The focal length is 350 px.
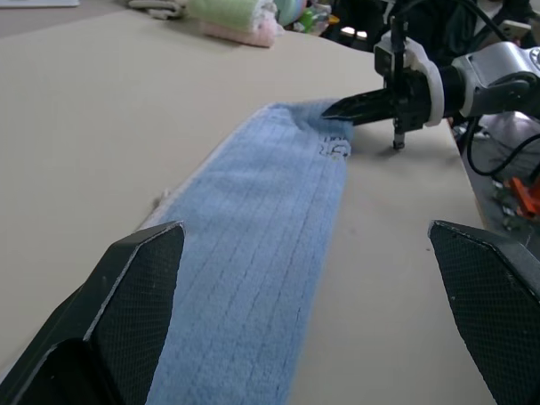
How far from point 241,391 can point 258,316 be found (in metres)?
0.039

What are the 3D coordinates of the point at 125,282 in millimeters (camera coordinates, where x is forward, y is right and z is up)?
(67, -28, -15)

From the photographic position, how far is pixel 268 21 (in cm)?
61.3

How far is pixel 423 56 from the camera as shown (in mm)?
341

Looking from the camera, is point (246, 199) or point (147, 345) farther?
point (246, 199)

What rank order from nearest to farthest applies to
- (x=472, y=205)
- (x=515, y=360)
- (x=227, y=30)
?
(x=515, y=360)
(x=472, y=205)
(x=227, y=30)

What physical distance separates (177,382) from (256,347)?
0.129 feet

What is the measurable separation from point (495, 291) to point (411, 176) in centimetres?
29.9

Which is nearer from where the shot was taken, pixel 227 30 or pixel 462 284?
pixel 462 284

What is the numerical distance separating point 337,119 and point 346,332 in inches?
9.43

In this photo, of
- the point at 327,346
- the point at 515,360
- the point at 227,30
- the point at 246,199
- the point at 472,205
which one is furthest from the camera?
the point at 227,30

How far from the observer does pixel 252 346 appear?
0.169 metres

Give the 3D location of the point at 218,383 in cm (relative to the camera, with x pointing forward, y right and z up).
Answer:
(15.3, -2.3, -7.9)

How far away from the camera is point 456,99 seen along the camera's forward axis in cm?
34.2

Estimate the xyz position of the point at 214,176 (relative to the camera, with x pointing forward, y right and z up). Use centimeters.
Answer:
(27.8, -4.3, 2.0)

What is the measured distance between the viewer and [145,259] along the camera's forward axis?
0.077 m

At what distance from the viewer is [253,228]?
0.773 feet

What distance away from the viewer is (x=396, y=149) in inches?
15.32

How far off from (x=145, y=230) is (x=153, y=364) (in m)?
0.031

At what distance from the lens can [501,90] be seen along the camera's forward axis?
0.329 m

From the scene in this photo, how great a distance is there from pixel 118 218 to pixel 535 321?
0.742 feet

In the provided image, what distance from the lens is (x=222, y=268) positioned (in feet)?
0.668

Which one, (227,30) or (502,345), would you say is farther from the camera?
(227,30)
